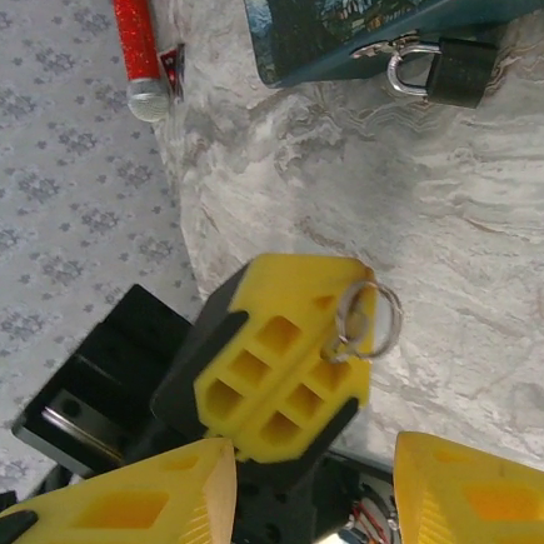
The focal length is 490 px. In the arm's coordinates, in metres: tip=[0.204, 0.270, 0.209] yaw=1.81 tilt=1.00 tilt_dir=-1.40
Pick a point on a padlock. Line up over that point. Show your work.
Padlock: at (460, 74)
Going straight down, the gripper lands: right of the image
Gap right in the image ≈ -0.119 m
Gap up in the image ≈ 0.066 m
Image right, in the arm's axes = (cos(yaw), sin(yaw)) = (cos(1.81), sin(1.81)) = (-0.237, 0.972)
Image up, in the arm's axes = (-sin(yaw), cos(yaw)) = (-0.972, -0.237)
Move = gap right * image right + gap up * image up = -0.119 * (-0.237, 0.972) + 0.066 * (-0.972, -0.237) = (-0.036, -0.131) m
New position = tip + move = (0.204, 0.270) + (-0.036, -0.131) = (0.168, 0.139) m
Distance to move = sqrt((-0.036)^2 + (-0.131)^2) = 0.136 m
Lined up before moving (within 0.02 m)? 0.136 >= 0.02, so no
